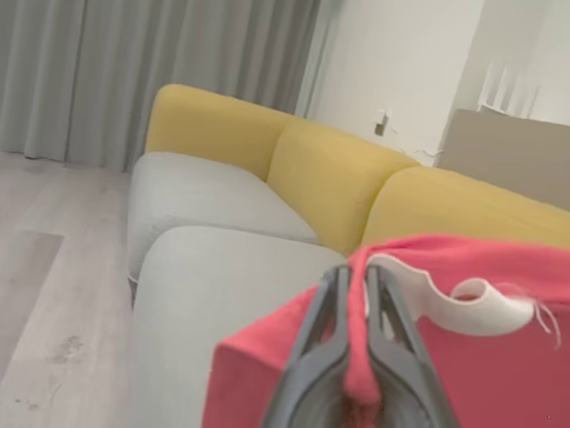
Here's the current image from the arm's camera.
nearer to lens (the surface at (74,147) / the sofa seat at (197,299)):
the sofa seat at (197,299)
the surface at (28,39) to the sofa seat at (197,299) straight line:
2.75 meters
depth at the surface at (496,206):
1.02 meters
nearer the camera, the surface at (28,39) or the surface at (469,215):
the surface at (469,215)
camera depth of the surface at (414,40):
2.07 meters
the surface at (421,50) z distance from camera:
2.00 meters
